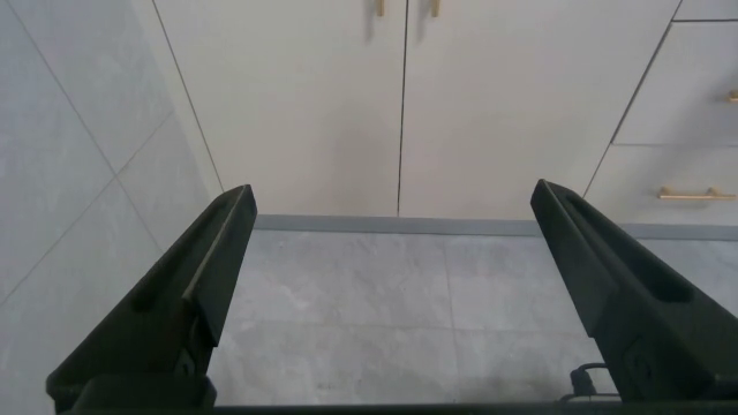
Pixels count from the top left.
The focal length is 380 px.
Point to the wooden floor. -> not in this picture
